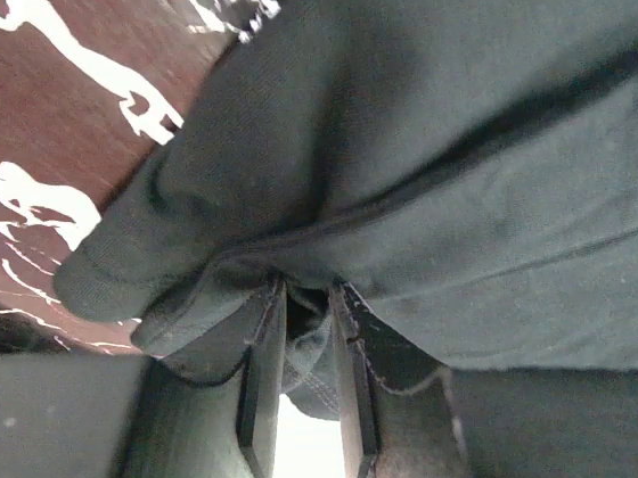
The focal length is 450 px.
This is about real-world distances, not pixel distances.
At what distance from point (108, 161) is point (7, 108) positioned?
0.03 meters

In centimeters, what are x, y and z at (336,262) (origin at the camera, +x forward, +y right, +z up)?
(13.6, 0.5, -0.7)

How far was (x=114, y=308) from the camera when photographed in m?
0.16

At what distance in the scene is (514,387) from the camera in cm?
3.3

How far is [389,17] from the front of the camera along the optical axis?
9.0 cm

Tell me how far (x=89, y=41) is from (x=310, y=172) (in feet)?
0.20

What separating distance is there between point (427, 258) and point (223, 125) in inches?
2.82

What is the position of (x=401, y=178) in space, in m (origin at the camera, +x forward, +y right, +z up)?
(0.117, 0.022, 0.016)

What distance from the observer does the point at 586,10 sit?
3.50 inches

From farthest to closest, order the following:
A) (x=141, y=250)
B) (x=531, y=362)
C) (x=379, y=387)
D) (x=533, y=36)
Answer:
(x=531, y=362), (x=141, y=250), (x=533, y=36), (x=379, y=387)

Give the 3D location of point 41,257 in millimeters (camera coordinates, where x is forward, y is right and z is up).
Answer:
(154, -98, -7)

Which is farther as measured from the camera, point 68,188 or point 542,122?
point 68,188

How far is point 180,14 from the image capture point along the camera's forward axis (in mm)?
92

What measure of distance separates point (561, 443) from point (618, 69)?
0.325 feet

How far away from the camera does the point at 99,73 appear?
0.10 m

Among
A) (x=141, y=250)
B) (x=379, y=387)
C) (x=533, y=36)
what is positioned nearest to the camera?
(x=379, y=387)

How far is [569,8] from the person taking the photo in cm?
8.9

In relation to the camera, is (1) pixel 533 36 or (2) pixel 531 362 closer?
(1) pixel 533 36

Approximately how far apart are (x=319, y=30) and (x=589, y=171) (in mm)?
77

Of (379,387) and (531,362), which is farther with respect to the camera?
(531,362)

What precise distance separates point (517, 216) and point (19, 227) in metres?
0.15

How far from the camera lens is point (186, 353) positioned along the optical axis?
0.270 ft

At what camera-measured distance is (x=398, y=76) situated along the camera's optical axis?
0.10m
